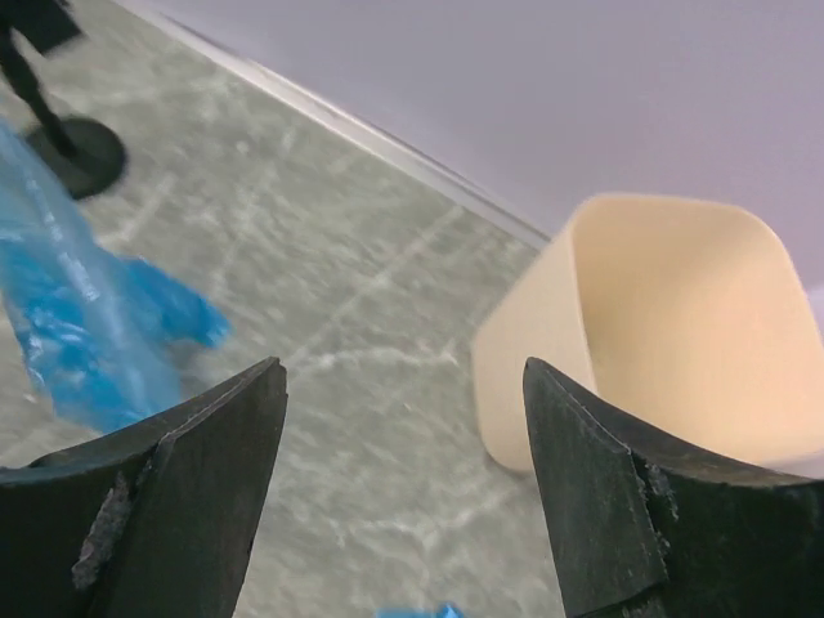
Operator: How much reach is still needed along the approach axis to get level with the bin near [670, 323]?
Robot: 23.3 cm
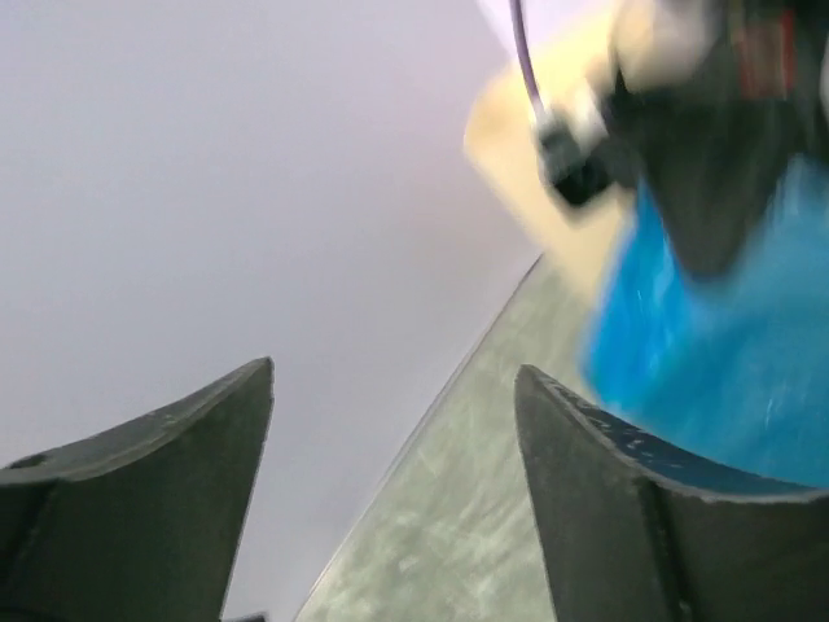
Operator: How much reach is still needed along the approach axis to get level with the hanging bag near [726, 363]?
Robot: 2.0 cm
